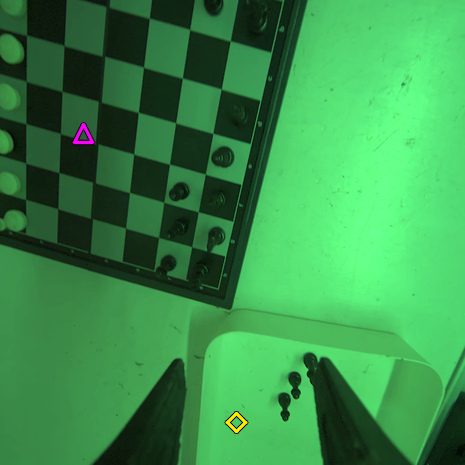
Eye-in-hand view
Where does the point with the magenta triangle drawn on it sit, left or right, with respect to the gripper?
Left

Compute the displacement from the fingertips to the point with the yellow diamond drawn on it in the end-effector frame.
1.0 centimetres to the left / 20.3 centimetres down / 9.7 centimetres forward

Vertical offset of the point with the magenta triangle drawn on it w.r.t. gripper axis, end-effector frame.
6.2 centimetres up

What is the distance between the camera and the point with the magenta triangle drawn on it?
19.1 centimetres

